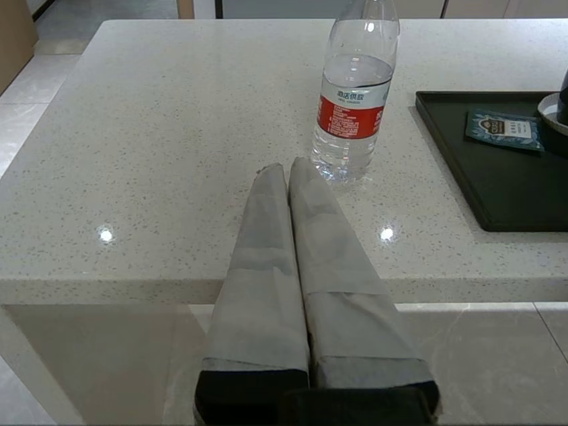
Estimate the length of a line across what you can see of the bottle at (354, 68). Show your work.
Actual size ~ 6.2 cm
Opposite edges: (324, 63), (393, 76)
Size in the image = sqrt((393 - 324)**2 + (76 - 63)**2) = 70 px
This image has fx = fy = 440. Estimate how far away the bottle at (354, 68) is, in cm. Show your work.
Depth = focal length * actual size / size in the image = 440 * 6.2 / 70 = 39.0 cm
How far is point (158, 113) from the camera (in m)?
0.565
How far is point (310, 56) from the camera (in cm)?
67.9
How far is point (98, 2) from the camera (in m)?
2.923
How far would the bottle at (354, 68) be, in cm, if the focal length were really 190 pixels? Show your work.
Depth = focal length * actual size / size in the image = 190 * 6.2 / 70 = 16.8 cm
